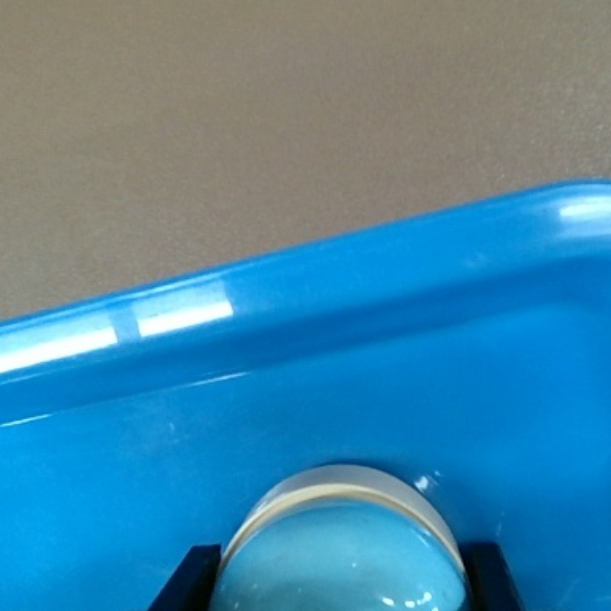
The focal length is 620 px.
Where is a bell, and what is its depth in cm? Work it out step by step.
Position in the image: (342, 589)
Edges: (213, 594), (468, 594)
Apparent span = 468 − 213 = 255 px
Physical span ≈ 5.3 cm
Distance from the camera = focal length × physical span ÷ apparent span = 620 × 5.3 ÷ 255 = 12.9 cm
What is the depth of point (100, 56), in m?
0.156
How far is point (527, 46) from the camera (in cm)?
14.1
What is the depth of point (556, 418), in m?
0.145
